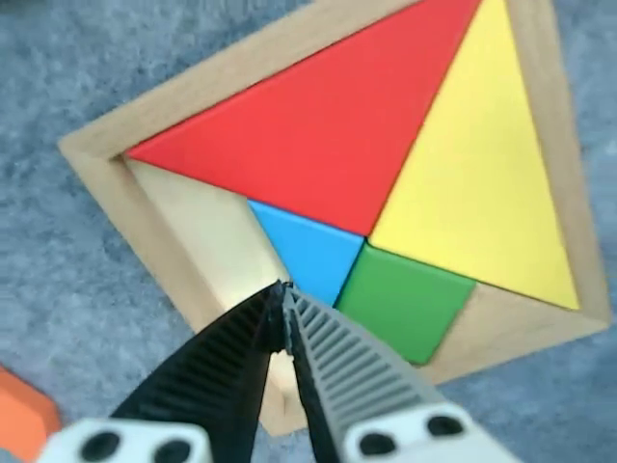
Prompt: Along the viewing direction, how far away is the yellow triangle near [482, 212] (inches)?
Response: 4.6 inches

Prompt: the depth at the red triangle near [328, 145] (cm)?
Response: 11.0 centimeters

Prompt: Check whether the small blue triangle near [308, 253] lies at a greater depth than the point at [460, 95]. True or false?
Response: true

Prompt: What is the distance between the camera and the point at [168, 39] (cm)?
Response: 10.9 centimeters

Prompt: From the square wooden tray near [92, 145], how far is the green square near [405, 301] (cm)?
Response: 9.7 centimeters

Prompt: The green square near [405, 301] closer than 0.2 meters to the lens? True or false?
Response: true

